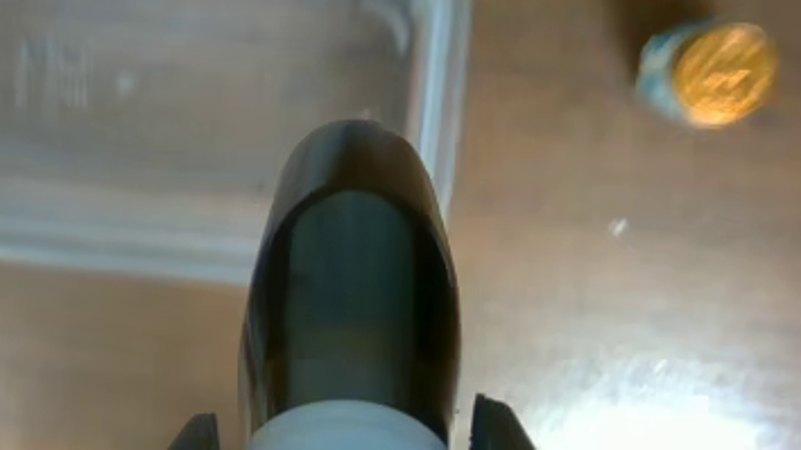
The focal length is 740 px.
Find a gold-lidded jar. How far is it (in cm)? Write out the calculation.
Location: (709, 64)
Opposite edges: (708, 23), (708, 127)
Apparent span = 127 - 23 = 104 px
Real span ≈ 4.3 cm
Depth = focal length · real span / apparent span = 740 · 4.3 / 104 = 30.6 cm
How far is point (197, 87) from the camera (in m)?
0.379
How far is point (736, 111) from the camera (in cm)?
30.2
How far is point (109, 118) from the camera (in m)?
0.388
